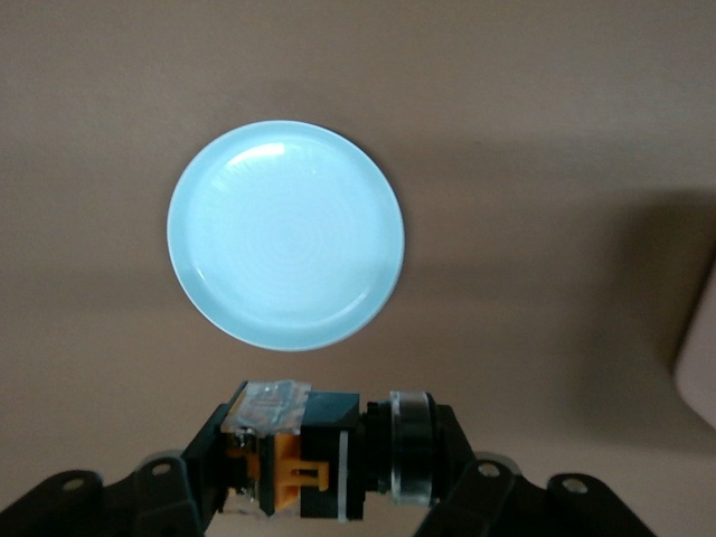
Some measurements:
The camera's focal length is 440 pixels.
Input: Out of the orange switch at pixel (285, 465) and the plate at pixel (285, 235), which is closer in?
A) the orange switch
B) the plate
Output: A) the orange switch
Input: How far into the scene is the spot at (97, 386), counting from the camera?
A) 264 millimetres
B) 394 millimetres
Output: B) 394 millimetres
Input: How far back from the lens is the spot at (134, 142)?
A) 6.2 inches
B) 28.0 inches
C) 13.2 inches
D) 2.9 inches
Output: C) 13.2 inches
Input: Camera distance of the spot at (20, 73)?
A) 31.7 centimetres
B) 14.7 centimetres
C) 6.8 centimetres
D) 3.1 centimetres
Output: A) 31.7 centimetres
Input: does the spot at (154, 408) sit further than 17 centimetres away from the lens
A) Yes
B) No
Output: A) Yes
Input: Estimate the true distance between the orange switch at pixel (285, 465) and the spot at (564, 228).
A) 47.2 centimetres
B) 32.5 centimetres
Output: B) 32.5 centimetres
